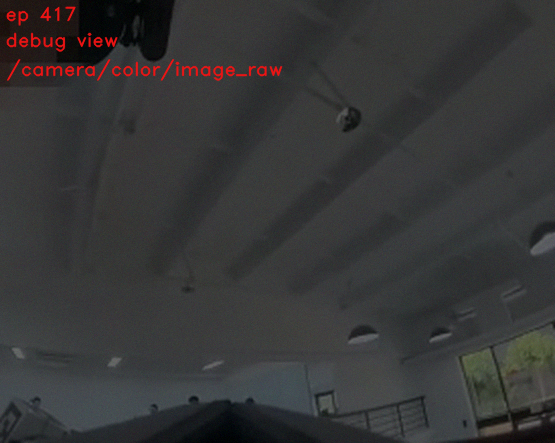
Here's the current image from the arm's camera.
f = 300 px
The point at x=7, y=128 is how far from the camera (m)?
2.26 m
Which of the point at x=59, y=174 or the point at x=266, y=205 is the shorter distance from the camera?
the point at x=59, y=174
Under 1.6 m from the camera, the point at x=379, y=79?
no
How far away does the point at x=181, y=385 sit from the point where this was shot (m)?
5.38 m
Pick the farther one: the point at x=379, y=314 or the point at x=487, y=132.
the point at x=379, y=314
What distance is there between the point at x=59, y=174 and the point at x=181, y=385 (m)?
4.61 m
